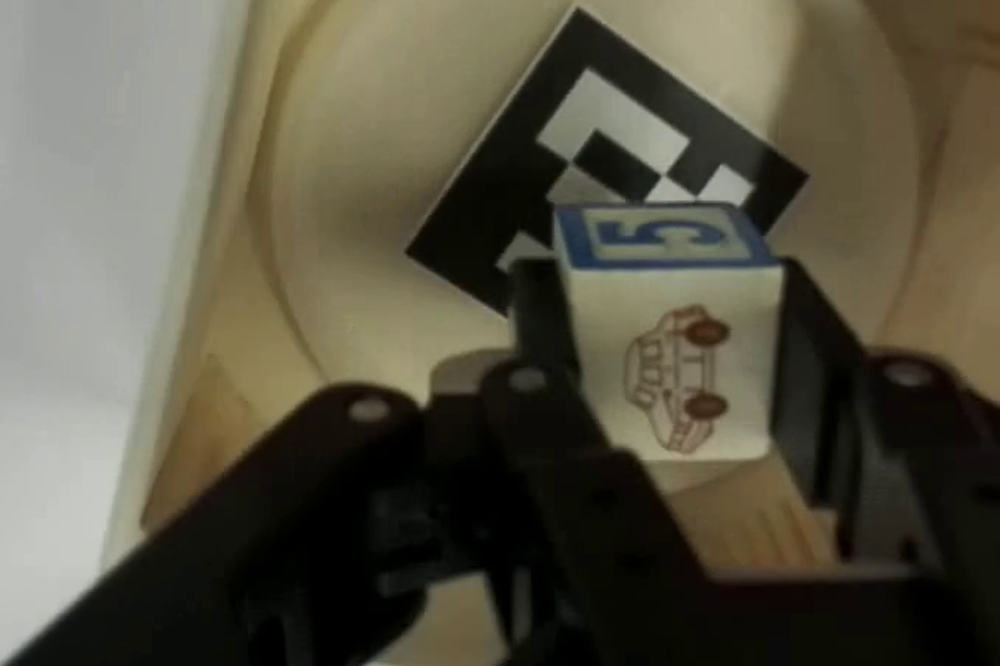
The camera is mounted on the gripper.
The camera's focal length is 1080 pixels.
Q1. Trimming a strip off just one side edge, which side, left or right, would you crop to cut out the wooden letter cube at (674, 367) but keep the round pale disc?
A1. right

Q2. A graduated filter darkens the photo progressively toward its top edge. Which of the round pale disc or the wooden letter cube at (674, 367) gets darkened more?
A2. the round pale disc

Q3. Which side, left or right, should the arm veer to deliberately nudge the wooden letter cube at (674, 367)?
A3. right

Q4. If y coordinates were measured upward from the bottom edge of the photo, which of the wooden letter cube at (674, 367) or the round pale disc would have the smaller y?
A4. the wooden letter cube

